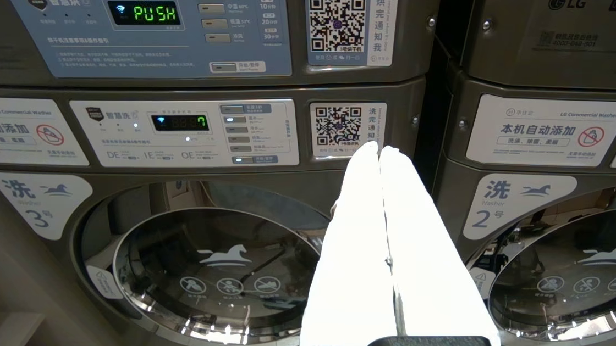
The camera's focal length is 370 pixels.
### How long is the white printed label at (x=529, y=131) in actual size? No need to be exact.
Roughly 19 centimeters at its longest.

